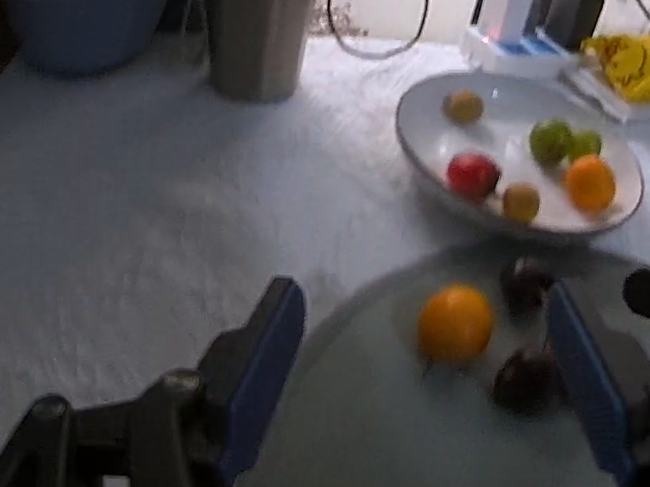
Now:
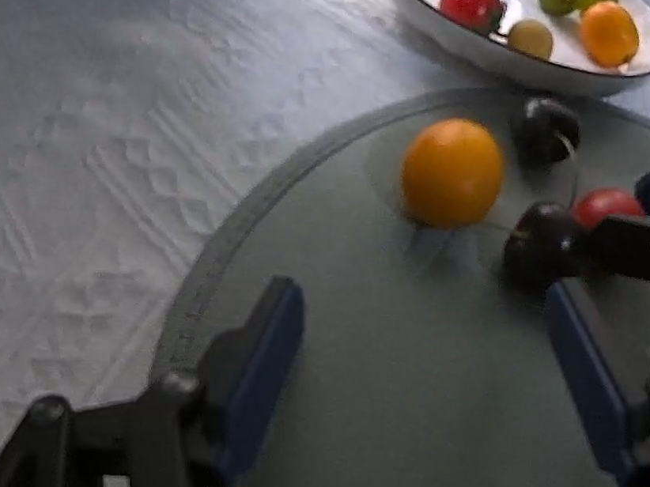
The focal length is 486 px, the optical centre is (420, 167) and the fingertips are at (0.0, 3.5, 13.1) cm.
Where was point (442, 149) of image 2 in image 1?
[447, 307]
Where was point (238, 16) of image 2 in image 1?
[279, 180]
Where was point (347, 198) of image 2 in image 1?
[375, 343]
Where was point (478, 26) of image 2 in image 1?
[478, 192]
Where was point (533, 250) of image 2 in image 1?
[520, 378]
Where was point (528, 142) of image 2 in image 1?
[516, 294]
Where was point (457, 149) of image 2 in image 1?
[458, 307]
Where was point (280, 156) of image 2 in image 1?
[322, 311]
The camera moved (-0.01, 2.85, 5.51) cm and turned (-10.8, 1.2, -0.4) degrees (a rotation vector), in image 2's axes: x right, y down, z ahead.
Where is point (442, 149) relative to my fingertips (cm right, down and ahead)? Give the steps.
In image 1: (447, 307)
Lens distortion: too large to triangulate
Depth ~ 14.5 cm
Right of the camera = (x - centre x) * depth / focal length = (442 - 420) * 14.5 / 486 = 0.7 cm
Down from the camera = (y - centre y) * depth / focal length = (149 - 167) * 14.5 / 486 = -0.5 cm
From the fingertips = (right, down, depth) - fingertips = (0.7, -0.5, 14.5) - (0.0, 3.5, 13.1) = (0.7, -4.0, 1.4) cm
Is that point where the fingertips would close? no
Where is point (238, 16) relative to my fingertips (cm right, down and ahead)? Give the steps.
In image 1: (279, 180)
Lens distortion: too large to triangulate
Depth ~ 21.5 cm
Right of the camera ~ -8.8 cm
Down from the camera ~ -7.3 cm
From the fingertips = (right, down, depth) - fingertips = (-8.8, -7.3, 21.5) - (0.0, 3.5, 13.1) = (-8.8, -10.8, 8.4) cm
Is that point where the fingertips would close? no
